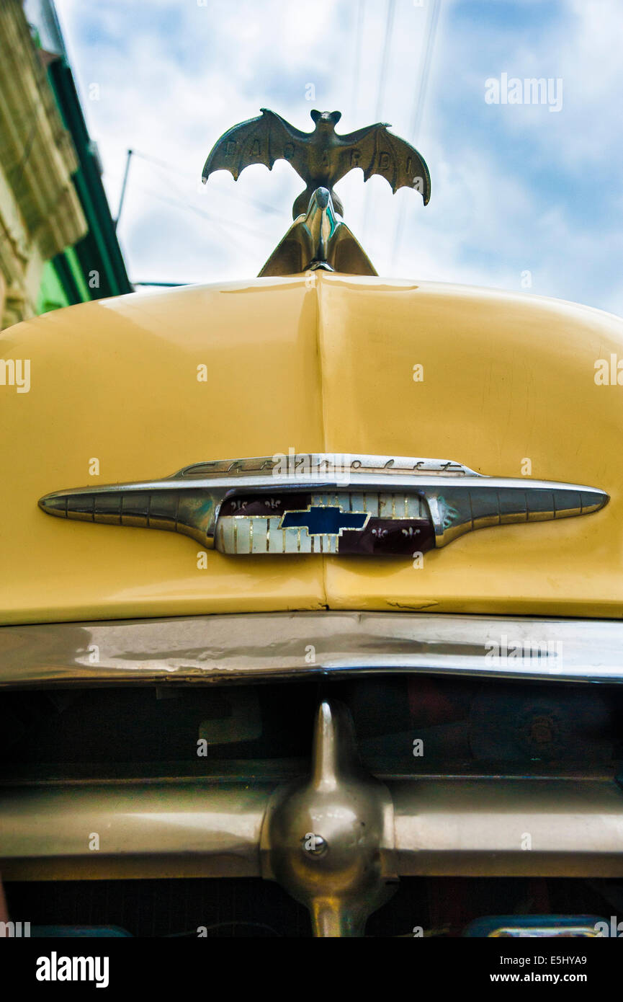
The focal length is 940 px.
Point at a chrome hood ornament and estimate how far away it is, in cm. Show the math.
Position in the image: (323, 505)
Edges: (39, 505), (608, 497)
Apparent size = sqrt((608 - 39)^2 + (505 - 497)^2) = 569 px
Real size ≈ 44.5 cm
Depth = focal length * real size / apparent size = 940 * 44.5 / 569 = 73.5 cm
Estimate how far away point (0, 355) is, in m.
0.841
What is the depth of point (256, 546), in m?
0.727
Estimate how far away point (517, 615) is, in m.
0.728
